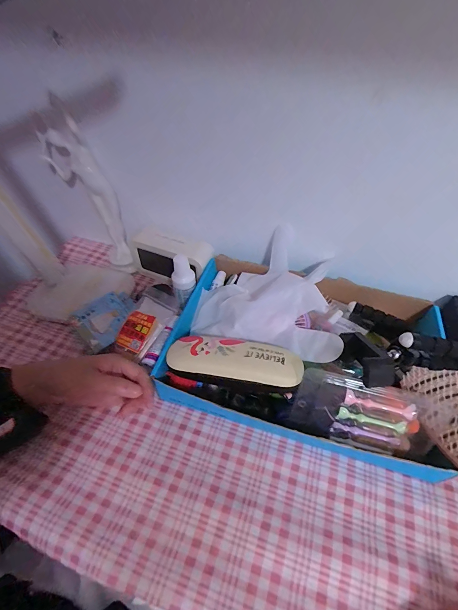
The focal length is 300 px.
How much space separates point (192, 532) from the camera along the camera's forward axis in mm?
289

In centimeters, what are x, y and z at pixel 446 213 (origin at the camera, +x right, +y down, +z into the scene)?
(26.1, -11.0, 35.9)

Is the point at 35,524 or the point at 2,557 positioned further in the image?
the point at 2,557

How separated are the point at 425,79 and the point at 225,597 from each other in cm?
49.9

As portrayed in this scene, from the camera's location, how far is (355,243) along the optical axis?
414mm

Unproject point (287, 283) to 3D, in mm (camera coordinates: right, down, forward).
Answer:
(76, -28, 386)

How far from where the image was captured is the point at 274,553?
0.911 feet

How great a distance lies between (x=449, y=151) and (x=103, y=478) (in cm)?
51.0

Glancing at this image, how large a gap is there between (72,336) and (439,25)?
52.9cm

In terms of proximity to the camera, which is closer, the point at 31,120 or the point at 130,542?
the point at 130,542

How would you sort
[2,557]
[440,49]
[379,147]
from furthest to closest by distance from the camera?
[2,557] → [379,147] → [440,49]

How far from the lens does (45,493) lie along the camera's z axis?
30.6 cm

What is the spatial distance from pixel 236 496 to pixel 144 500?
94mm

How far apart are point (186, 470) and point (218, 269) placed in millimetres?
277

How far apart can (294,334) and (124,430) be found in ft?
0.772

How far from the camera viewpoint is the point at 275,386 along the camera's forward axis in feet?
1.031

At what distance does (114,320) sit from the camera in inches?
16.46

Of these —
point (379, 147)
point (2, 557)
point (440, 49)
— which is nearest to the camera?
point (440, 49)

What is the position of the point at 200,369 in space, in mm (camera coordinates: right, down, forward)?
(-31, 70, 328)

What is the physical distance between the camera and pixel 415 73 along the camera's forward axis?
275mm

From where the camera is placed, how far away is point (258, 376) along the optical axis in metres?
0.318

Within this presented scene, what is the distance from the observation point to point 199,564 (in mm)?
272
